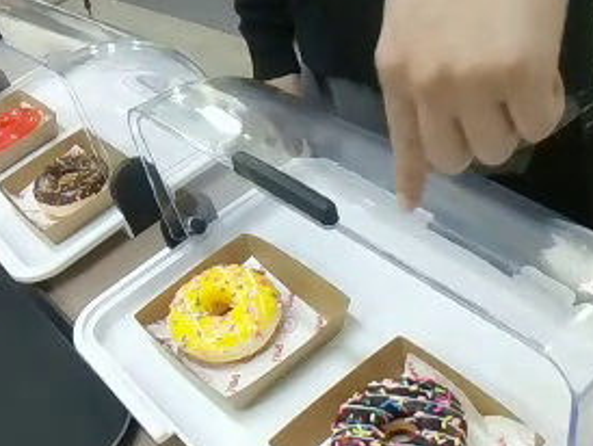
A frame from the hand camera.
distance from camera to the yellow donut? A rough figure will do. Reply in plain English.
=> The camera sees the yellow donut at a depth of 0.62 meters.
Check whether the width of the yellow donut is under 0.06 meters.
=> No.
